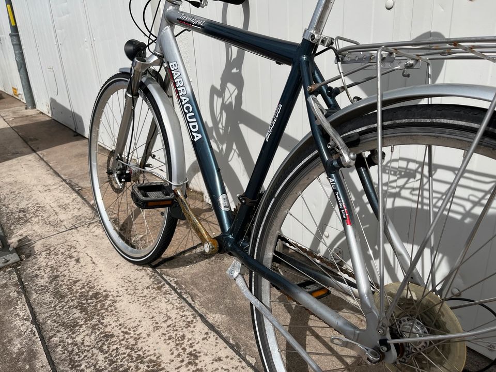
Judging by the image, how wide do you think the bicycle fork is? [metres] Return JSON.
=> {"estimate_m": 0.11}
0.1 m of clearance, enough for the silver bicycle fender located at (169, 130)? Return JSON.
=> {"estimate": true}
Give the depth of the silver bicycle fender located at (169, 130) relative to the camera. [metres] Return JSON.
=> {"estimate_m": 1.74}
From where this photo was taken, how far away is the bicycle fork? [metres] Return JSON.
=> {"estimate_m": 1.96}
For the log: distance between the bicycle fork located at (129, 118) and the silver bicycle fender located at (169, 130)? [metres] Return JSON.
=> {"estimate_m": 0.28}
